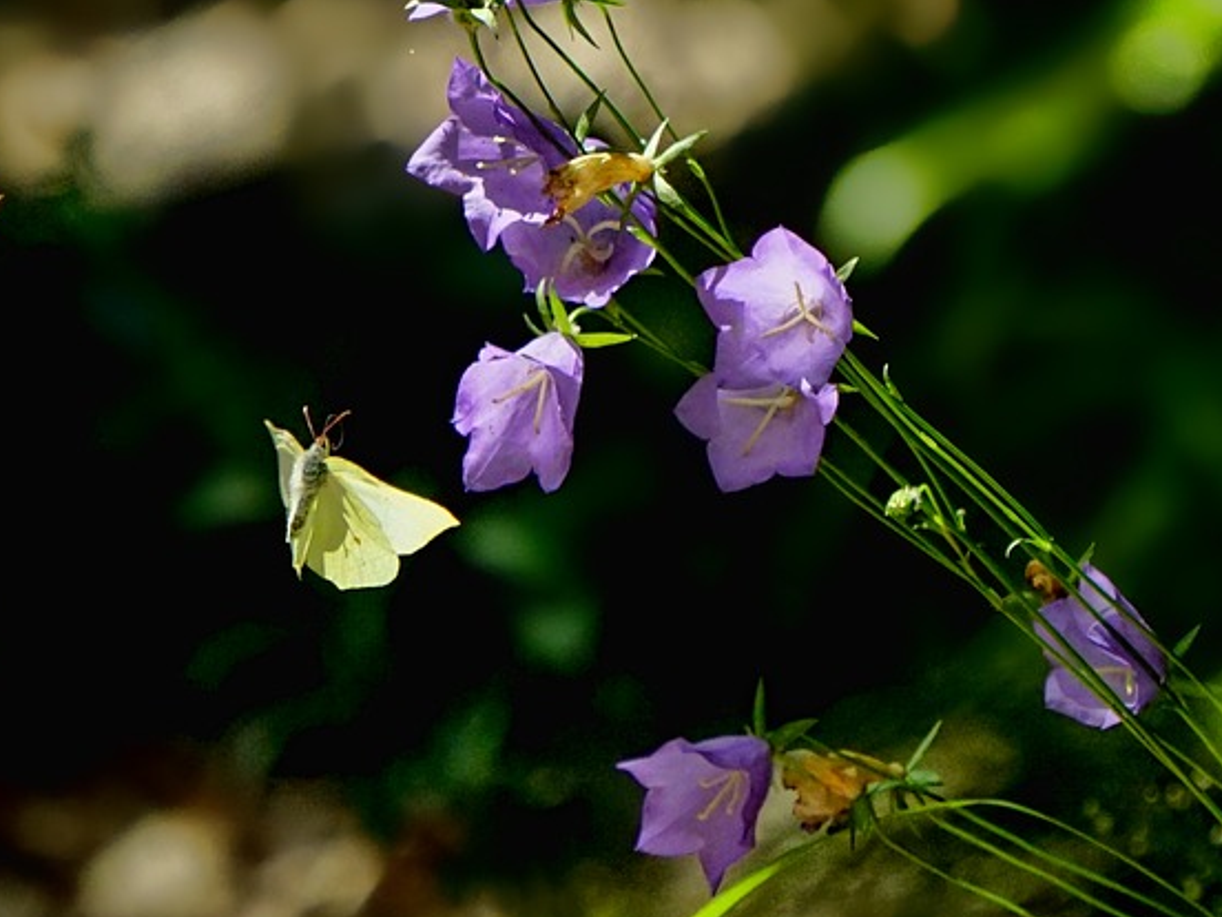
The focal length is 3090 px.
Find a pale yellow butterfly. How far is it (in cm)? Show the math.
Position in the image: (348, 514)
Edges: (268, 435), (401, 559)
Size in pixels = sqrt((401 - 268)**2 + (559 - 435)**2) = 182 px
Actual size ~ 4.1 cm
Distance from the camera = focal length * actual size / size in pixels = 3090 * 4.1 / 182 = 69.6 cm
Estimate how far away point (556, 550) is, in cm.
85.9
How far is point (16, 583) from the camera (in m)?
0.872
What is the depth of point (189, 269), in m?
0.864
